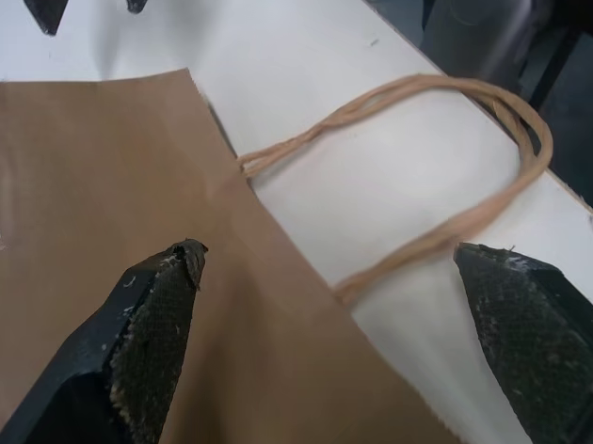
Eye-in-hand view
Question: So is point 112,70 further from the camera than 20 inches, would you say?
1: No
2: Yes
Answer: 1

Question: Report the point-to-point distance between point 541,399 and point 409,223.
1: 18.1 inches
2: 2.7 inches
3: 9.6 inches
4: 5.1 inches
Answer: 2

Question: Figure out whether point 157,136 or point 541,399 is nearer the camera.
1: point 157,136
2: point 541,399
Answer: 2

Question: Can you measure point 397,165 to point 296,134?
1: 1.2 inches
2: 0.8 inches
3: 1.9 inches
Answer: 3

